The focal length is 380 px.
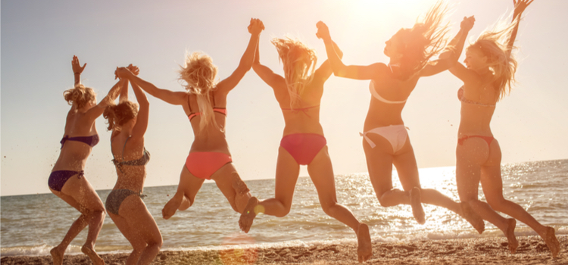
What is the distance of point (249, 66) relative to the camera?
460 centimetres

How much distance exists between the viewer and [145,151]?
4863 millimetres

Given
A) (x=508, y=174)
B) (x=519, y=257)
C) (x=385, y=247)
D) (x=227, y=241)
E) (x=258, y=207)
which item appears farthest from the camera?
(x=508, y=174)

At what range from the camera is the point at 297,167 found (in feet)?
13.6

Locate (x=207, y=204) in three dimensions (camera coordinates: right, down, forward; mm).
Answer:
(-4887, 4644, 24203)

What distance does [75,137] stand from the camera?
18.3 ft

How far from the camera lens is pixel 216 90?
14.9ft

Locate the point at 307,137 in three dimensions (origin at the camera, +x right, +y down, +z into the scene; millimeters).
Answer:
(251, 53, 4090)

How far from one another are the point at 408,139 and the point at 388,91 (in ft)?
1.94

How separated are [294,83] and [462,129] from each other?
2.20 m

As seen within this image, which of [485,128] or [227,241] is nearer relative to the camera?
[485,128]

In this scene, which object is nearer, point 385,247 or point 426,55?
point 426,55

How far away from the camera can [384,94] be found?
4168mm

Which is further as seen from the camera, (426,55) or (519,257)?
(519,257)

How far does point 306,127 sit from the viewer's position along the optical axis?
13.6ft

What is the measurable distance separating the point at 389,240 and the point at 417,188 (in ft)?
25.4

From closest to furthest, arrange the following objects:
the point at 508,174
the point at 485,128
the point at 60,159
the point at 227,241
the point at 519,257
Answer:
the point at 485,128 → the point at 60,159 → the point at 519,257 → the point at 227,241 → the point at 508,174

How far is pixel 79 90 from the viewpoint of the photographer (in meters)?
5.77

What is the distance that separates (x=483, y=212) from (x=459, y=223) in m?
11.4

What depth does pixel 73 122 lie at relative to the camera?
5664 millimetres

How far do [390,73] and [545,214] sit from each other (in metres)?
14.2

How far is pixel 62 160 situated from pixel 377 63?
457cm

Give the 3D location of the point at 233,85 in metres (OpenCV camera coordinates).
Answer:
(-0.62, -0.57, 4.65)
